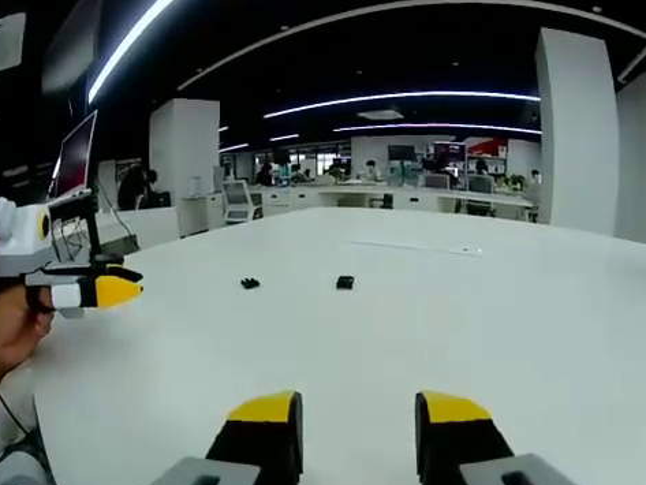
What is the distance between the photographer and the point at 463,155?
15.929 ft

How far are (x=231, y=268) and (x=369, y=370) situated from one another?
0.355 m

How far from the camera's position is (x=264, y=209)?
3.502 meters

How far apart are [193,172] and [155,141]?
1.191 m

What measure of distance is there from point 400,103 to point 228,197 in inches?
136.20

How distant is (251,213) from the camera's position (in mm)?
3496

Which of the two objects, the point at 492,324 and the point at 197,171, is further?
the point at 197,171

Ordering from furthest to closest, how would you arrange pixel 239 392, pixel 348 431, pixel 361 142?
1. pixel 361 142
2. pixel 239 392
3. pixel 348 431

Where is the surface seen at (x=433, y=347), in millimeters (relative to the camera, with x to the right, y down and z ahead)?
(93, 89, 221)

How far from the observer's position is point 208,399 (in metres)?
0.167

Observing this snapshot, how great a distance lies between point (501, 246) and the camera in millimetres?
592

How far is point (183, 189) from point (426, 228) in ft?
15.509

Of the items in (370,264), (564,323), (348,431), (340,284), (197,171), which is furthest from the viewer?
(197,171)

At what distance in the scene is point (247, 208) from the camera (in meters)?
3.505

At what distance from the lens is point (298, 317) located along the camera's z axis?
295 mm

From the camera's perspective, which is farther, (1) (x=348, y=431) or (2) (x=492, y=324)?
(2) (x=492, y=324)

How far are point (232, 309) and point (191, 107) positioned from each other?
17.823 ft

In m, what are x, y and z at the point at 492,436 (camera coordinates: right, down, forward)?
(0.053, 0.061, 0.065)

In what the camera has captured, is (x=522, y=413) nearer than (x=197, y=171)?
Yes

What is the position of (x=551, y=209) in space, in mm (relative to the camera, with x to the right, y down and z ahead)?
(1960, -357, 1944)

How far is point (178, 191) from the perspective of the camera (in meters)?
4.468

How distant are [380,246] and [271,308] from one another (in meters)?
0.354

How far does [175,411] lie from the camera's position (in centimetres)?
15.2
